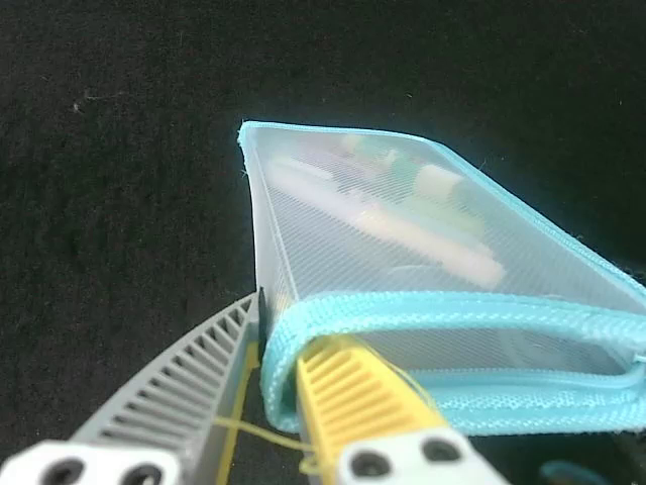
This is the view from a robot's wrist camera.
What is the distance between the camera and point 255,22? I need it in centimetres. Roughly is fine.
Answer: I'd say 41 centimetres.
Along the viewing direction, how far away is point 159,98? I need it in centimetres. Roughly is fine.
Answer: The depth is 40 centimetres.
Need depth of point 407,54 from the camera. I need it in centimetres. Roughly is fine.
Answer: Point 407,54 sits about 38 centimetres away.
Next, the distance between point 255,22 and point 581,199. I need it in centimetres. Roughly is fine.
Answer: About 31 centimetres, straight-line.
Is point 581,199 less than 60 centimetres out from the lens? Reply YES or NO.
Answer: YES.
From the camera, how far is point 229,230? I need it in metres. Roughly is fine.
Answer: It's roughly 0.34 metres from the lens.
